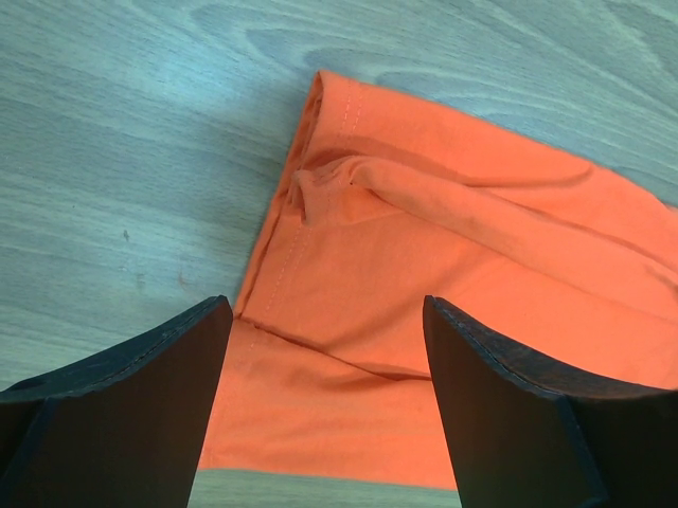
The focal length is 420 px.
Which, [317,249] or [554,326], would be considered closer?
[317,249]

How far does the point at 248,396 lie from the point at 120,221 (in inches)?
4.58

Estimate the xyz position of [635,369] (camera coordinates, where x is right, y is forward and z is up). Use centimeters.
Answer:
(21.0, 29.4, -7.9)

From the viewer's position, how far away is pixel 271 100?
0.196 meters

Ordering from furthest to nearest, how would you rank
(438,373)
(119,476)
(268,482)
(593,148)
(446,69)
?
(268,482) > (593,148) > (446,69) > (438,373) > (119,476)

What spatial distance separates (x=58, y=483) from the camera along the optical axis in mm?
64

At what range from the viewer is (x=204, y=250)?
212 mm

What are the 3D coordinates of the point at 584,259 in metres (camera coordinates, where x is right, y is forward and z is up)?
(0.146, 0.248, 0.000)

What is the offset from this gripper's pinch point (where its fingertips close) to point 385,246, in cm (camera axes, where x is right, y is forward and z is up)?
(3.0, 8.0, 2.4)

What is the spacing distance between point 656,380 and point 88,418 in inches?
14.30

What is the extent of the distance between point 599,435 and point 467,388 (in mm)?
50

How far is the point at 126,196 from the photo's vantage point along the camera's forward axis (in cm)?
19.7

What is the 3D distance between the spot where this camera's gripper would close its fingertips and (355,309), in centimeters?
9.0

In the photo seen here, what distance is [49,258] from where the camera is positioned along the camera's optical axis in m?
0.199

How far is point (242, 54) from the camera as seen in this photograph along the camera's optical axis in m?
0.188

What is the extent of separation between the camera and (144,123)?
0.619 ft

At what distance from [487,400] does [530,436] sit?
0.019 metres

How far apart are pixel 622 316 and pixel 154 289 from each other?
294mm

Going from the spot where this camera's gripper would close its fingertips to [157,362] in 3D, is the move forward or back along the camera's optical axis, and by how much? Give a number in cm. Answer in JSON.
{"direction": "back", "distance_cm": 5.6}

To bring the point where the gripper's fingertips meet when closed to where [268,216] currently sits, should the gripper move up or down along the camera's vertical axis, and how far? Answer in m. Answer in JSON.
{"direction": "up", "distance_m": 0.038}

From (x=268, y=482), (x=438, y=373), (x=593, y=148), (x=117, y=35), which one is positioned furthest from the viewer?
(x=268, y=482)

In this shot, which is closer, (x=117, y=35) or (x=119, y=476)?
(x=119, y=476)

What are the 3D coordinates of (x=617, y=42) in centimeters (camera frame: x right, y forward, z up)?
(14.7, 21.9, 11.6)

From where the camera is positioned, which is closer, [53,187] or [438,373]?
[438,373]

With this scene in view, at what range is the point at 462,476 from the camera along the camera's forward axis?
0.346 ft

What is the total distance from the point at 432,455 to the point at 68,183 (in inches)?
10.57

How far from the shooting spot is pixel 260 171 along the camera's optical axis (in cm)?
20.5
